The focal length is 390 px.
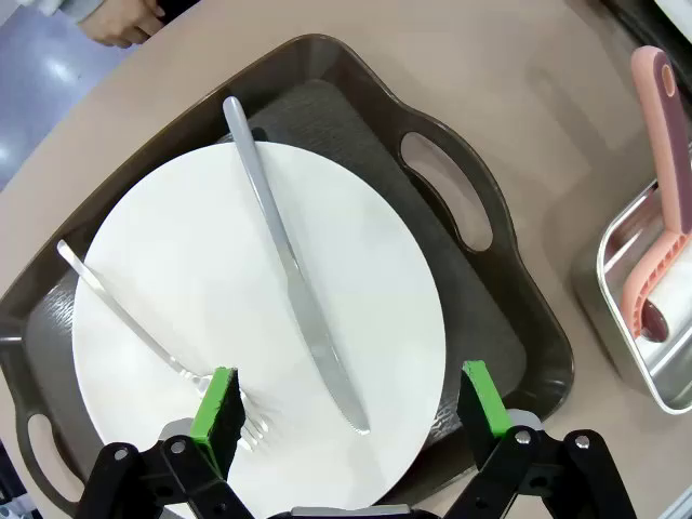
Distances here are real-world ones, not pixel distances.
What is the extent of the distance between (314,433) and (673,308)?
9.10 inches

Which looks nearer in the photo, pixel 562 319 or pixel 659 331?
pixel 659 331

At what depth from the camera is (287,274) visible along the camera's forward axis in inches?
8.98

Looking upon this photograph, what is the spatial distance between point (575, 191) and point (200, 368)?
27.4 centimetres

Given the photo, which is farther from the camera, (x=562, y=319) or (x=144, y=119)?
(x=144, y=119)

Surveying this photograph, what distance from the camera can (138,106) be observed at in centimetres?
27.9

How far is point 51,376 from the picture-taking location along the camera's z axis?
0.851 ft

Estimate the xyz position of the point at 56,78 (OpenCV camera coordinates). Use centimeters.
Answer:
(-123.1, -79.9, 121.3)

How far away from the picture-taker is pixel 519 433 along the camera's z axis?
0.092 meters

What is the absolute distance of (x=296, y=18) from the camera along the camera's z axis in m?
0.271

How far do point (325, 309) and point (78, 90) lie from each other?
1586 millimetres

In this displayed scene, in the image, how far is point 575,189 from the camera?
232 mm

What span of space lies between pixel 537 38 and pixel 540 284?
0.638ft

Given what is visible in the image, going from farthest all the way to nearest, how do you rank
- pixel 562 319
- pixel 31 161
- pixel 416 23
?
pixel 31 161 > pixel 416 23 > pixel 562 319

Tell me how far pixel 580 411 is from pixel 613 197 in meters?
0.149

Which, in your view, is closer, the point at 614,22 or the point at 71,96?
the point at 614,22

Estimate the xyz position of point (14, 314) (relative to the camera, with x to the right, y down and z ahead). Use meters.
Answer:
(-0.295, 0.043, 0.260)

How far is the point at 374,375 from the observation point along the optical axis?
0.717ft

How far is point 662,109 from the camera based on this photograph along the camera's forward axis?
0.440ft

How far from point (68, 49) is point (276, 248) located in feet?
5.914

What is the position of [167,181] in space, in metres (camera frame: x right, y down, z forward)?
(-0.118, -0.056, 0.239)

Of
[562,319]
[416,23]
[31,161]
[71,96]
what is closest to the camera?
[562,319]

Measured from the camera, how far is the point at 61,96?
119.6 centimetres
